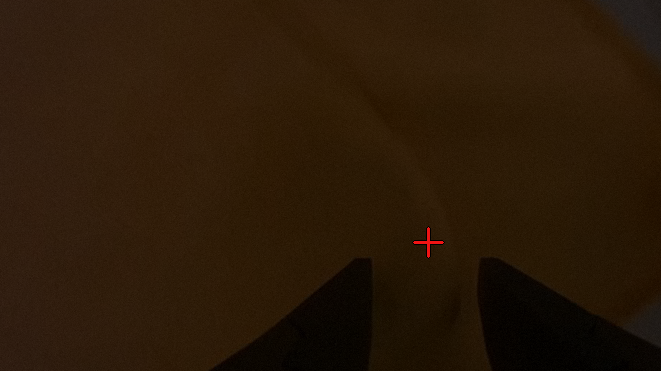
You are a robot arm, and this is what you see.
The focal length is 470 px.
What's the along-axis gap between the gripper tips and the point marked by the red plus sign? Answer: 0.3 in
